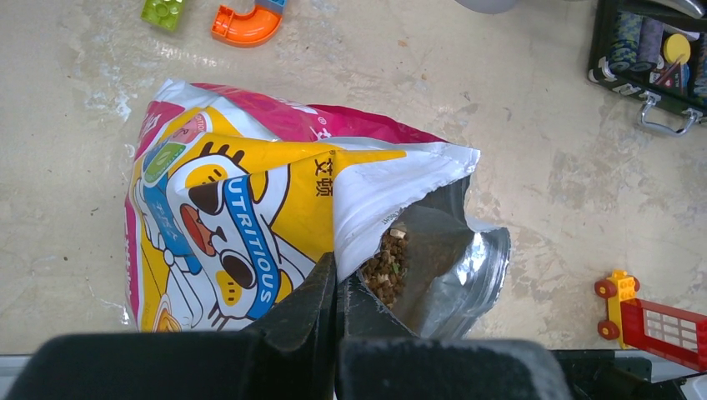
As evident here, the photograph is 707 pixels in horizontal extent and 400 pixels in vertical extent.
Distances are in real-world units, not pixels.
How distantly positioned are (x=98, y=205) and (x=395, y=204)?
358 millimetres

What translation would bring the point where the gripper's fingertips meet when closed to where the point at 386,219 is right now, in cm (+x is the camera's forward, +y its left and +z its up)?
(-1.1, -1.8, 1.8)

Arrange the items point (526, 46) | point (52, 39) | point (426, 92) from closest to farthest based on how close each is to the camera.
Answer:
point (52, 39) < point (426, 92) < point (526, 46)

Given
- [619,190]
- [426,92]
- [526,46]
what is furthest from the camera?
[619,190]

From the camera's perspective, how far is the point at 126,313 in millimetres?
368

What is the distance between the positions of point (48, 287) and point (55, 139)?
14.6 cm

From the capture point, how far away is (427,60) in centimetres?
46.8

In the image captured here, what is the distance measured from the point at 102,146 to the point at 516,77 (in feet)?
1.717

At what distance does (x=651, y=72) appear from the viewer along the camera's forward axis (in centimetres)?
55.4

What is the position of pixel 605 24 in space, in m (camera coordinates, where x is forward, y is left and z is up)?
(0.528, -0.368, 0.267)

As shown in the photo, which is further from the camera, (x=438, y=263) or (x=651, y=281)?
(x=651, y=281)

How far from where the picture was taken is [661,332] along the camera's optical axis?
49.0 centimetres

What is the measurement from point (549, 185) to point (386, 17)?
33.1cm

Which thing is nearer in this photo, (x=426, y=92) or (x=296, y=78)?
(x=296, y=78)

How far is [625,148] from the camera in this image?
1.870ft

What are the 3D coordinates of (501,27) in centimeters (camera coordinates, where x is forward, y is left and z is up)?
(50.0, -20.1, 24.7)

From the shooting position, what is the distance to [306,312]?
8.7 centimetres

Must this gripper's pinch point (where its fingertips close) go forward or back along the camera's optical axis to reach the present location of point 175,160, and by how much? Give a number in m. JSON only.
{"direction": "forward", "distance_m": 0.040}

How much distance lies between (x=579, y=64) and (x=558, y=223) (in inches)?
9.67

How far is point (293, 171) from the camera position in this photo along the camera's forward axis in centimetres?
15.2

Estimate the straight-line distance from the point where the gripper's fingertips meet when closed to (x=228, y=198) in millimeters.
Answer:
61

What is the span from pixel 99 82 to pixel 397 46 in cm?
33.7

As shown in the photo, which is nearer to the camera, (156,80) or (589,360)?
(156,80)

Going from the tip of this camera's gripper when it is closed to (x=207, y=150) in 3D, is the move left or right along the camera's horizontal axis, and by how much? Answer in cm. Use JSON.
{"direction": "left", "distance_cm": 7.0}

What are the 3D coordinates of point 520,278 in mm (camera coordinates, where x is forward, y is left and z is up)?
(513, -232, -109)

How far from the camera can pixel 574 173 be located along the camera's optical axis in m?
0.539

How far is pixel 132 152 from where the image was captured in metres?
0.370
